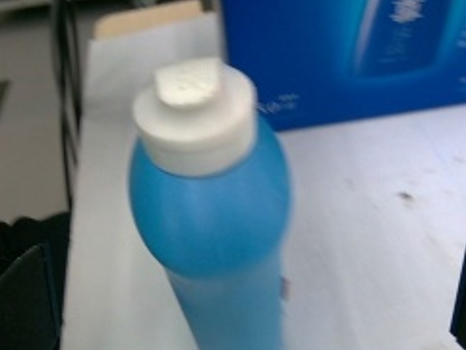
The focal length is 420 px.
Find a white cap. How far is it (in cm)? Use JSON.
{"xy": [192, 111], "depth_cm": 10.0}
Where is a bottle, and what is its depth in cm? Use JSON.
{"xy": [209, 194], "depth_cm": 11.4}
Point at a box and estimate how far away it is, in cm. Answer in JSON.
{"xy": [343, 58], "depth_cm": 31.0}
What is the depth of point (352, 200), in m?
0.32
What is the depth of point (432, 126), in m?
0.35
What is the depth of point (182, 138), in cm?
10.1
